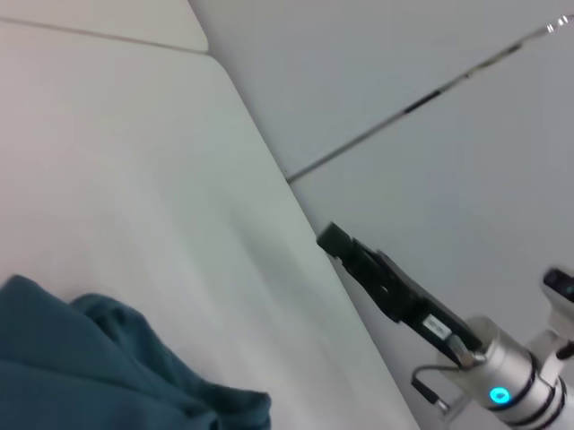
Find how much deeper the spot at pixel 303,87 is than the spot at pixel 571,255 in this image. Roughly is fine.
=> 9 cm
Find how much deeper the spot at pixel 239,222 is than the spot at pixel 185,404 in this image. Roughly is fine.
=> 18 cm
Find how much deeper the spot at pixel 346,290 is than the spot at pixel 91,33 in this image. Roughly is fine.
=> 18 cm
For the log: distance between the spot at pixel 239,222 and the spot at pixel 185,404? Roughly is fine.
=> 21 cm
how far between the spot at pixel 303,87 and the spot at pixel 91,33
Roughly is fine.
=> 25 cm
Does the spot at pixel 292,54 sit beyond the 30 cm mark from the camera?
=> yes
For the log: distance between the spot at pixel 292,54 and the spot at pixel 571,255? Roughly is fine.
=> 37 cm
